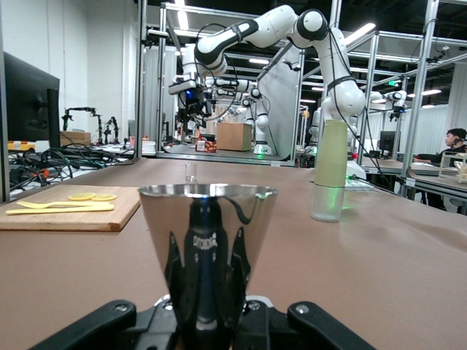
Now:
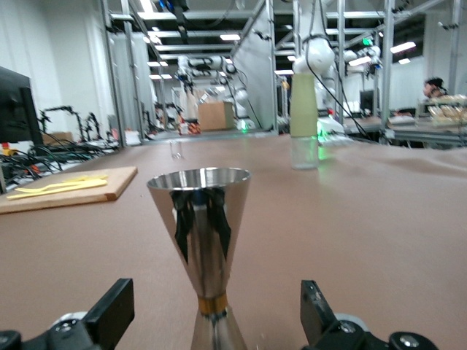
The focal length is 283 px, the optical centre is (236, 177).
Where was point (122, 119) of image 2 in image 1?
[141, 127]
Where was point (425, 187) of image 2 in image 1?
[466, 272]
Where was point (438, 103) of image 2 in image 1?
[465, 158]
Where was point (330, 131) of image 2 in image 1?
[352, 176]
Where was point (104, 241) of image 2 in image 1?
[97, 295]
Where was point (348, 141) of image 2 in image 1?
[369, 189]
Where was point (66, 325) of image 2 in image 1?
on the gripper
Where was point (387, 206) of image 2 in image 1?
[425, 297]
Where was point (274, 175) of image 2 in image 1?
[292, 223]
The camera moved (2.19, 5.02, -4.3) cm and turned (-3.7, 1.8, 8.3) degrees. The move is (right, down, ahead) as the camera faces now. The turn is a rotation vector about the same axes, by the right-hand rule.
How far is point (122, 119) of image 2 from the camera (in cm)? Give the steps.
In image 1: (141, 127)
Lens distortion: small
Without the rotation = (141, 127) rotated by (3.7, -1.8, -8.3) degrees = (122, 123)
Disparity in y = 123 - 119 = 4 px, too small to triangulate
Depth by eye ~ 176.2 cm
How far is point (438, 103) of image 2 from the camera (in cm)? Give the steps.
In image 1: (465, 158)
Lens distortion: small
Without the rotation = (465, 158) rotated by (3.7, -1.8, -8.3) degrees = (447, 108)
Disparity in x = 447 - 438 = 9 px, too small to triangulate
Depth by eye ~ 177.7 cm
